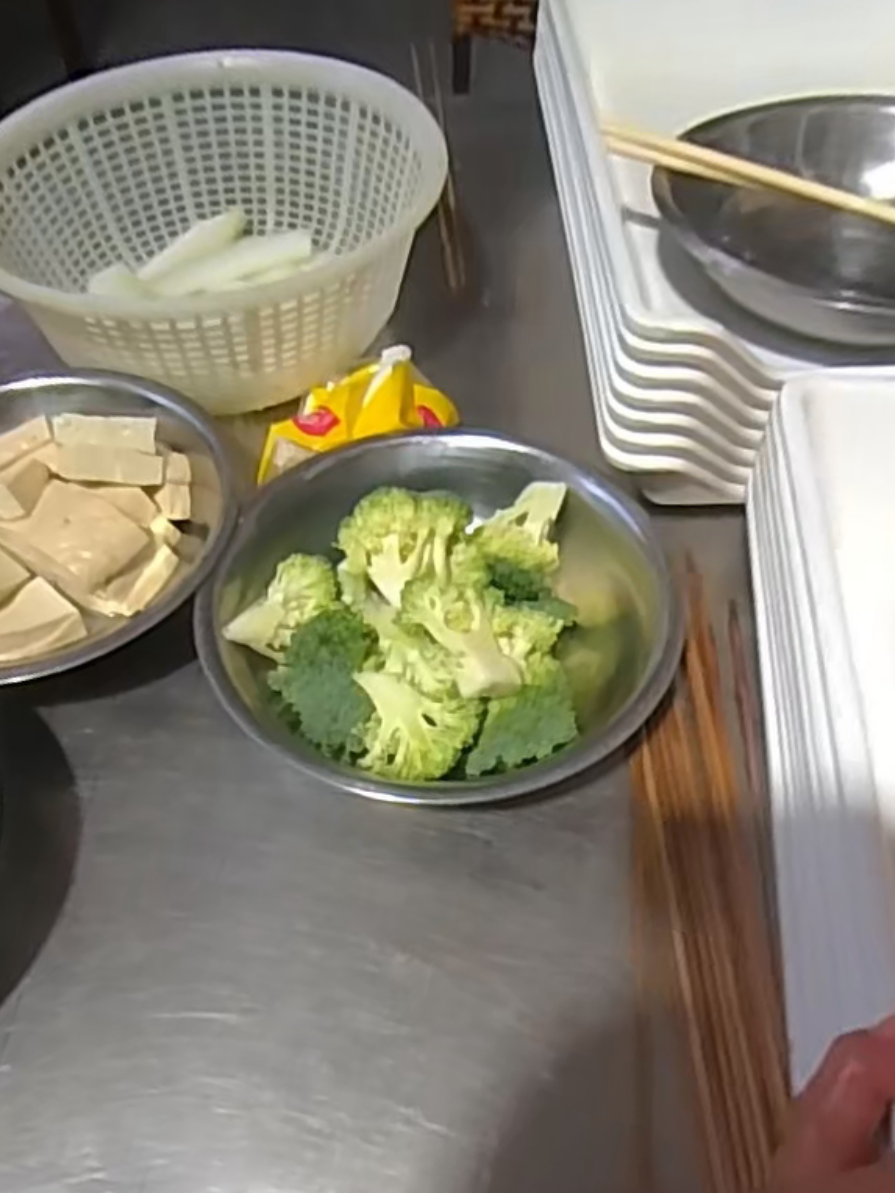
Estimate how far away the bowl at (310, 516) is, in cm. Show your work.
Edges: (193, 619), (679, 619)
Real size ≈ 19.8 cm
Apparent size = 679 - 193 = 486 px
Focal length ≈ 960 px
Distance = focal length · real size / apparent size = 960 · 19.8 / 486 = 39.1 cm
